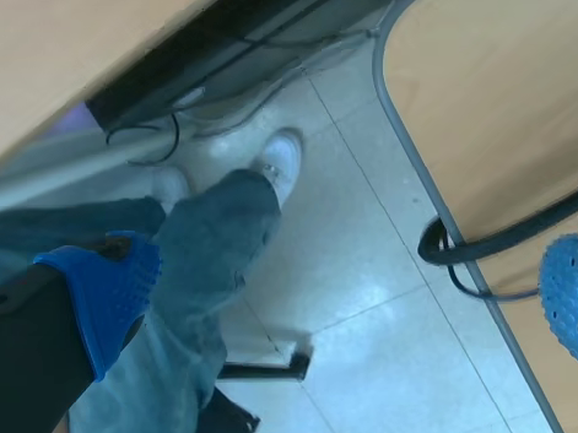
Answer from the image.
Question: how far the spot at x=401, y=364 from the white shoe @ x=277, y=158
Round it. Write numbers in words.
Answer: Sixty-four centimetres

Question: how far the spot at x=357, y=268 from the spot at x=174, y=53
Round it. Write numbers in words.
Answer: Seventy-eight centimetres

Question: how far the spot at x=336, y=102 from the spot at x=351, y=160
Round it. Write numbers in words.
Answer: Thirteen centimetres

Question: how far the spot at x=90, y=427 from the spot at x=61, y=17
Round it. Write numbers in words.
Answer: Fifty-nine centimetres

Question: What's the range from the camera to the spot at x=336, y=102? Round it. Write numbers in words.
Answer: One hundred nine centimetres

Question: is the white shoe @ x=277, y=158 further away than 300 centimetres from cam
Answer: No

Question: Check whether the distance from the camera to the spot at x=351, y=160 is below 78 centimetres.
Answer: No

